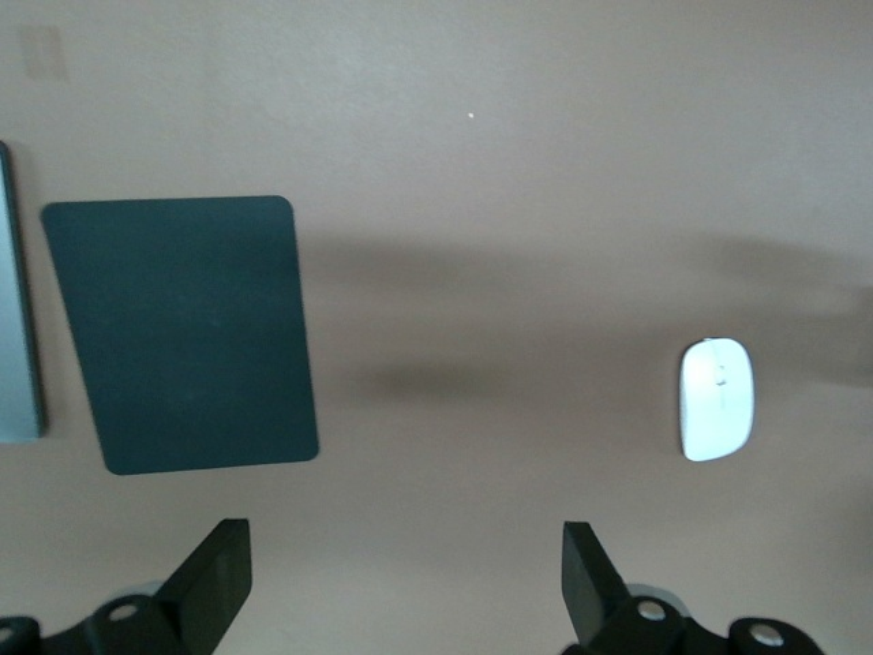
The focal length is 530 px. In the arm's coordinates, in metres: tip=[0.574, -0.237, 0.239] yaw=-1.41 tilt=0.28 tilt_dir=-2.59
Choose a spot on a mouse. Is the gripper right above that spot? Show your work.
Mouse: at (716, 397)
Spot straight below the gripper: (389, 306)
Offset right in the picture ≈ 0.260 m
Offset up in the picture ≈ -0.086 m
Picture right, in the arm's axes = (cos(yaw), sin(yaw)) = (cos(-1.41), sin(-1.41)) = (0.160, -0.987)
Picture up, in the arm's axes = (-sin(yaw), cos(yaw)) = (0.987, 0.160)
Move = offset right × picture right + offset up × picture up = 0.260 × (0.160, -0.987) + (-0.086) × (0.987, 0.160) = (-0.043, -0.270) m
New position = tip + move = (0.574, -0.237) + (-0.043, -0.270) = (0.531, -0.507) m
Length of the move = √((-0.043)² + (-0.270)²) = 0.273 m
Lined up (within 0.02 m)? 0.273 ≥ 0.02, so no
